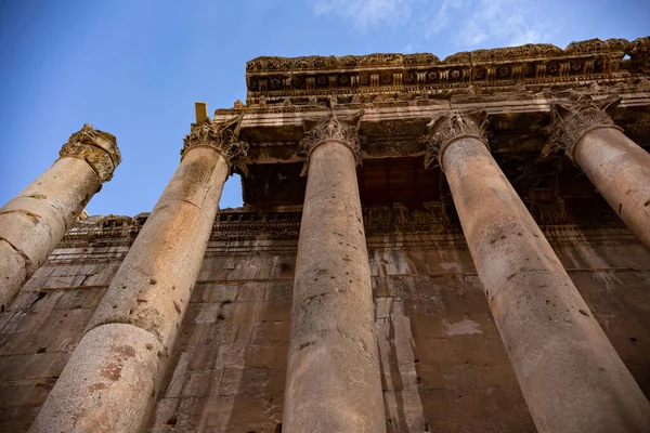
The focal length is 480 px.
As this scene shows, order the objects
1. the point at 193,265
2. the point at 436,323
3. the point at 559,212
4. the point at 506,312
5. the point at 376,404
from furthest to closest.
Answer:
the point at 559,212
the point at 436,323
the point at 193,265
the point at 506,312
the point at 376,404

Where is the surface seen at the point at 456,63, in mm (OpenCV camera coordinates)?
(3330, -3879, 12258)

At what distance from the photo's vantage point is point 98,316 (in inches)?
229

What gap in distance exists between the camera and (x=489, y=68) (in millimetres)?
12203

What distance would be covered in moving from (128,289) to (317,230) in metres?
2.71

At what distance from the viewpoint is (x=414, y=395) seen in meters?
8.16

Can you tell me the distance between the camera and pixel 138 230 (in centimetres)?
1275

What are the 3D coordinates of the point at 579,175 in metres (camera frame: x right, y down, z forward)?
(6.32, -1.01, 12.05)

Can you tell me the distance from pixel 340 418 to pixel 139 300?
302 cm

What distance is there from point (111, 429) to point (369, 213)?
28.2 ft

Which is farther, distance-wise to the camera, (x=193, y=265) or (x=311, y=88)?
(x=311, y=88)

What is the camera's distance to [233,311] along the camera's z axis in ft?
33.4

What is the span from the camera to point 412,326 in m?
9.52

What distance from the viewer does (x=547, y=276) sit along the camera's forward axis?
597 centimetres

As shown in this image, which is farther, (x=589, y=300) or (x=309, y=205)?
(x=589, y=300)

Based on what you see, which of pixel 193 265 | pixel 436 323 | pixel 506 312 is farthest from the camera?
pixel 436 323

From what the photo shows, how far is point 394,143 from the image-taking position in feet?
35.8

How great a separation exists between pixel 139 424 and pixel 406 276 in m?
6.92

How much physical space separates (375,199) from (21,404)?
8768mm

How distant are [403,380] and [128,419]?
4954 mm

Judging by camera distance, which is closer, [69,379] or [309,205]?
[69,379]

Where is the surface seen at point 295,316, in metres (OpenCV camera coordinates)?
(-0.37, 1.24, 5.98)

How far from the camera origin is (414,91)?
39.8ft
